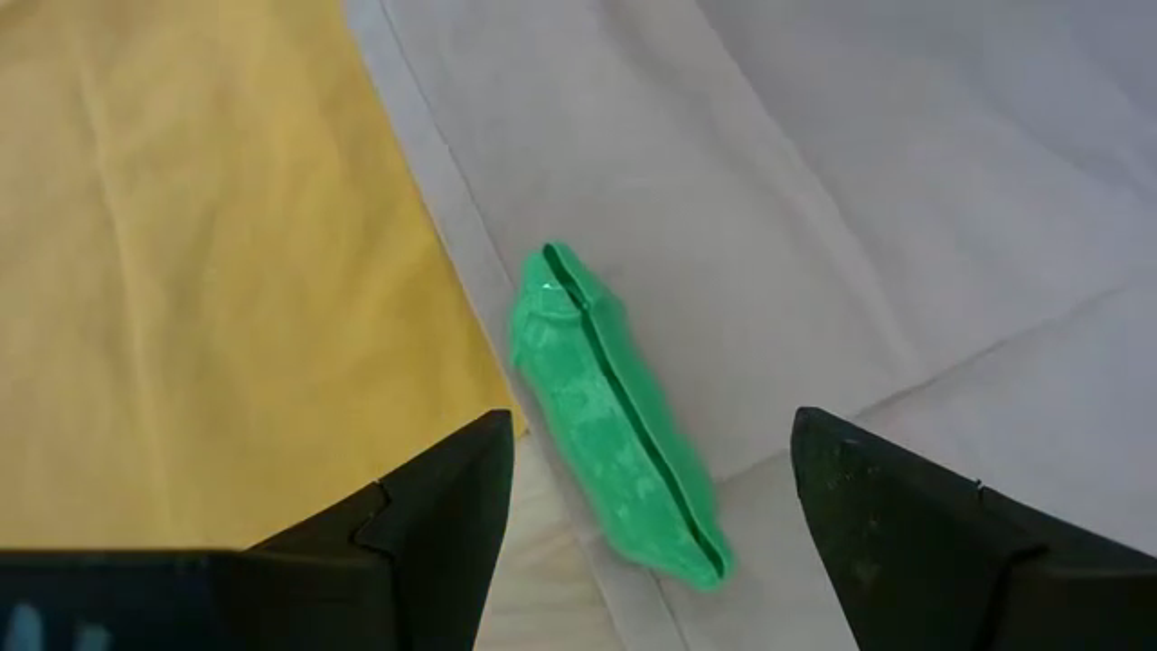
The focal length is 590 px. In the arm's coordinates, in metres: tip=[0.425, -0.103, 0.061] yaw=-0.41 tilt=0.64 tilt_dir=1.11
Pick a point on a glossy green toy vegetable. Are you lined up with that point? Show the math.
Glossy green toy vegetable: at (637, 467)
Spot straight below the gripper: (620, 451)
Error right in the picture ≈ 0.004 m
Error up in the picture ≈ -0.005 m
Picture right, in the arm's axes = (cos(yaw), sin(yaw)) = (cos(-0.41), sin(-0.41)) = (0.917, -0.399)
Picture up, in the arm's axes = (-sin(yaw), cos(yaw)) = (0.399, 0.917)
Move = error right × picture right + error up × picture up = 0.004 × (0.917, -0.399) + (-0.005) × (0.399, 0.917) = (0.002, -0.006) m
New position = tip + move = (0.425, -0.103) + (0.002, -0.006) = (0.427, -0.109) m
Length of the move = √(0.002² + (-0.006)²) = 0.006 m
Lined up (within 0.02 m)? 0.006 < 0.02, so yes
